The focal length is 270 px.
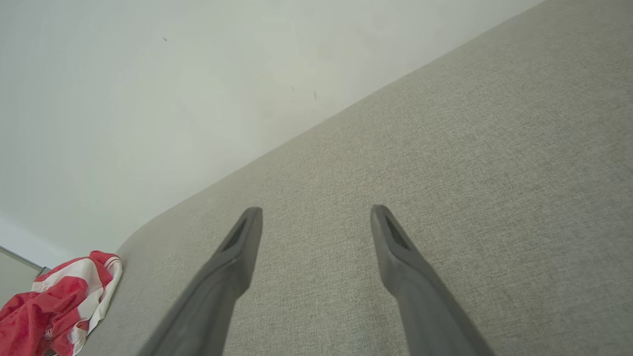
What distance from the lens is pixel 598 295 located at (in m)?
0.116

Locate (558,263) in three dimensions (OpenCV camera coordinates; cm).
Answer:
(13.1, 4.6, 13.3)

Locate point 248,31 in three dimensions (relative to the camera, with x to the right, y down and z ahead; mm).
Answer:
(-127, -272, 535)

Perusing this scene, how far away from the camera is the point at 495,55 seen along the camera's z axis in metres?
0.302

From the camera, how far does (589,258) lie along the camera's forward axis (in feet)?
0.417

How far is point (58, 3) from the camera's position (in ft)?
1.712

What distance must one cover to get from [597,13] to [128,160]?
3.004 ft

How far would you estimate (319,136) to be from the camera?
40.2 cm

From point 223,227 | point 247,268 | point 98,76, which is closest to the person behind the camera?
point 247,268

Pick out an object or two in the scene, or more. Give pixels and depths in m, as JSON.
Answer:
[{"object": "garment", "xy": [49, 316], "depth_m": 0.370}]

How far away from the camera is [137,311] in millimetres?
336

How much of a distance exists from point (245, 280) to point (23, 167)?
3.453 feet

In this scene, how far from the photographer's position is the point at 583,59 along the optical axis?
222 millimetres

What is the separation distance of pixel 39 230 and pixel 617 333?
138.6cm

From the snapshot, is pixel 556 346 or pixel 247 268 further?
pixel 556 346

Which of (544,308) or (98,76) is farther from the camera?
(98,76)

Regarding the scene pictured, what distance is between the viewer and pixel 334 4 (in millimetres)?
499

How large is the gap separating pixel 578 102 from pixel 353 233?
0.196m
